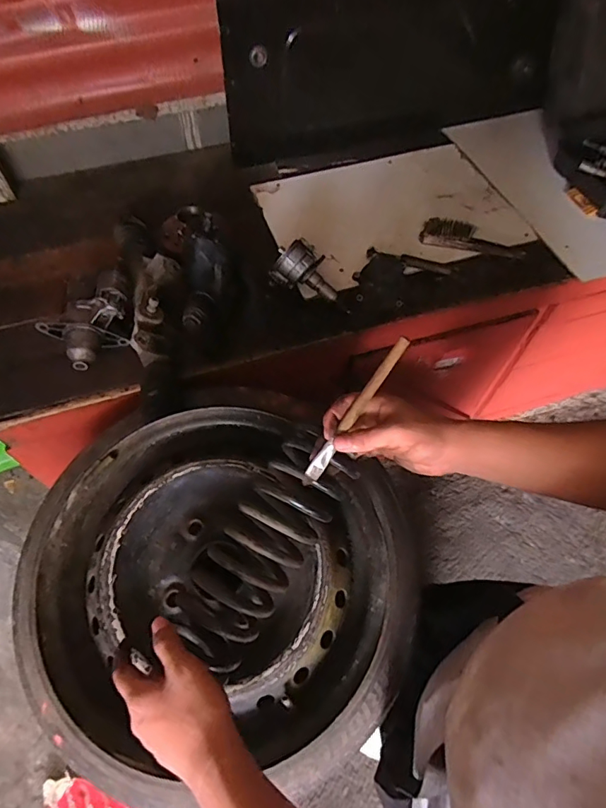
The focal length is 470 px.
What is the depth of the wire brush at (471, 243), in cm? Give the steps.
Edge pixels: (420, 233), (524, 251)
Real size parallel to the image plane ≈ 21.8 cm
Apparent size = √((524 - 420)² + (251 - 233)²) = 106 px
Depth = focal length · real size / apparent size = 470 · 21.8 / 106 = 96.7 cm
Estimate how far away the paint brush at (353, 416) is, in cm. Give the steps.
Edge pixels: (407, 339), (304, 484)
Real size parallel to the image plane ≈ 17.0 cm
Apparent size = √((407 - 304)² + (484 - 339)²) = 178 px
Depth = focal length · real size / apparent size = 470 · 17.0 / 178 = 44.9 cm
